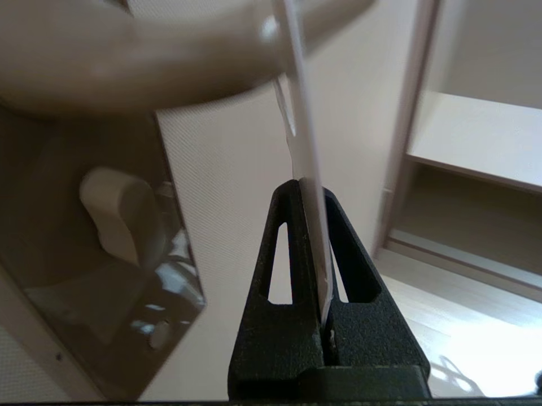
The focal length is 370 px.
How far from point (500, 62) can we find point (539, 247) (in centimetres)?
63.4

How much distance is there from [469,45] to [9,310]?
146.6 centimetres

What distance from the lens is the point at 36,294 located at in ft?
0.465

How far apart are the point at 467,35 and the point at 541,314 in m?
0.916

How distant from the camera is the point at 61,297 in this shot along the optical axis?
151mm

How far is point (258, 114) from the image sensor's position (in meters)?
0.256

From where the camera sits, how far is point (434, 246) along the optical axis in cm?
124.0

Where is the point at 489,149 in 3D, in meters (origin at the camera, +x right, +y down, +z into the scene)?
(0.658, -0.163, 1.107)

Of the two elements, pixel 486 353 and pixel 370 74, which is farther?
pixel 486 353

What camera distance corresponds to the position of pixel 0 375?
0.460 ft

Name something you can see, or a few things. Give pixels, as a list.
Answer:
- door handle [106,61]
- sign [304,135]

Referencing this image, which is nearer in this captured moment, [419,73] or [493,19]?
[419,73]

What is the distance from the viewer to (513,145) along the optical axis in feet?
3.685

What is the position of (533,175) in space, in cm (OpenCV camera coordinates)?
(73.1, -7.8, 101.9)

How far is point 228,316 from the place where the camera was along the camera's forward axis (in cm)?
30.0

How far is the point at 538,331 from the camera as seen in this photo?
3.428 feet

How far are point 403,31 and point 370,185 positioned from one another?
1.058ft

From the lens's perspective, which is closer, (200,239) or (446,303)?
(200,239)
